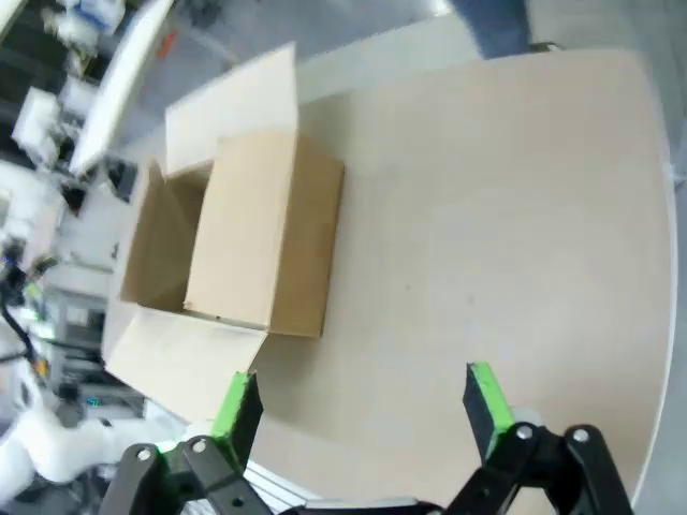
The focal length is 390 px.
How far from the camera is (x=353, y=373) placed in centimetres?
46.3

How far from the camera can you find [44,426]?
60.6cm

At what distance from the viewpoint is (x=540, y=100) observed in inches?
15.04

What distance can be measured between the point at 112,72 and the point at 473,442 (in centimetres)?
243.0

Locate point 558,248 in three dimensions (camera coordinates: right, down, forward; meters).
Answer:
(0.216, -0.020, 0.351)

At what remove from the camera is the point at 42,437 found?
0.579 metres

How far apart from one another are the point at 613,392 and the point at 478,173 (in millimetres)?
278

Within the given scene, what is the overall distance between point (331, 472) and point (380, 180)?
38.4 centimetres

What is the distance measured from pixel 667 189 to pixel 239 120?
0.551 meters

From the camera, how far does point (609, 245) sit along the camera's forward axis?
0.320 metres

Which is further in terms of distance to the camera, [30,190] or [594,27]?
[30,190]

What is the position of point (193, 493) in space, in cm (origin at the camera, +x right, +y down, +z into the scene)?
(-4.4, 6.5, 9.3)

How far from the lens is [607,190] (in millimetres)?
327

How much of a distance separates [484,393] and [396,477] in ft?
1.147

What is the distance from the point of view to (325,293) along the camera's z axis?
50.3 cm

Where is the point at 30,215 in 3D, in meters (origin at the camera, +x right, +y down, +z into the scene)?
(-4.307, -0.727, 4.047)

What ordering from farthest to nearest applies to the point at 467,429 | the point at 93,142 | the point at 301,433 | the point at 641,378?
the point at 93,142
the point at 301,433
the point at 467,429
the point at 641,378

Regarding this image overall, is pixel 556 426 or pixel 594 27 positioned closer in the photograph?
pixel 556 426

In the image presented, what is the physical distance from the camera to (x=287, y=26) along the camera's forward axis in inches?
87.04

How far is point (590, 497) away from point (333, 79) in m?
2.050

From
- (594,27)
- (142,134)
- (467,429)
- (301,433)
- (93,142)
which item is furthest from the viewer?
(142,134)

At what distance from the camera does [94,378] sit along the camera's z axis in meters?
2.184

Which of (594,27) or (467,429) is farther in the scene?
(594,27)
